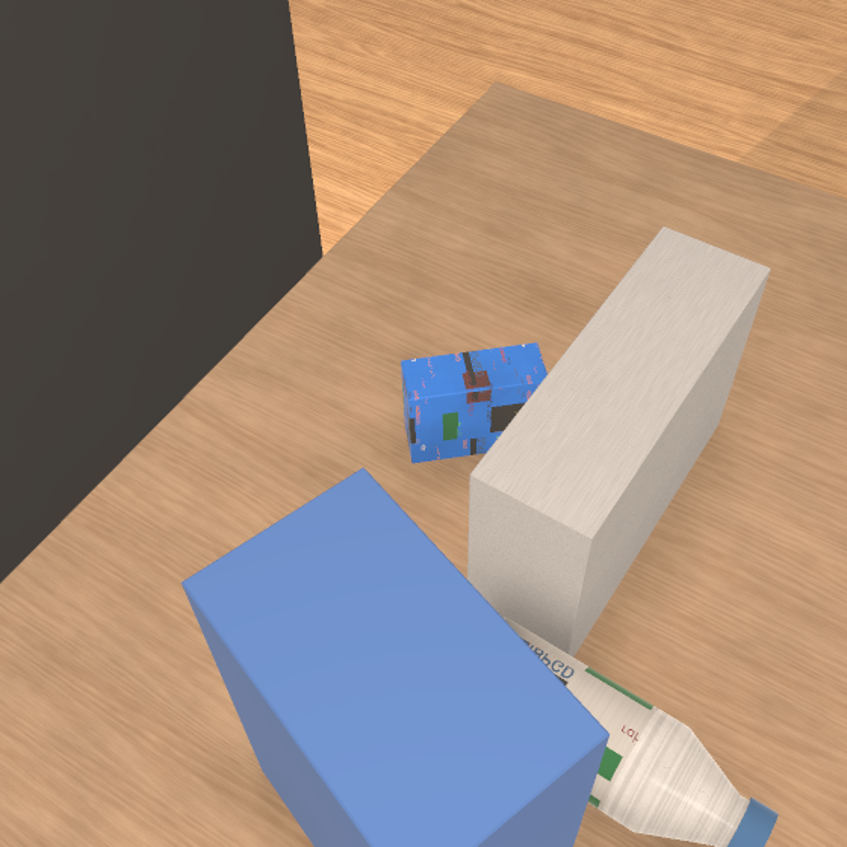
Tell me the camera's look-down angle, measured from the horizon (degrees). 52
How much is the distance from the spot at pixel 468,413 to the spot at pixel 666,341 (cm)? 13.8
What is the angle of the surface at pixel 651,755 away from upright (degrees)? 82
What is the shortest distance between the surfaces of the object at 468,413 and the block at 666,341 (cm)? 2.3
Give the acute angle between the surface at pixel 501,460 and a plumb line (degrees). 90
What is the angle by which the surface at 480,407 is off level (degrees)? 90
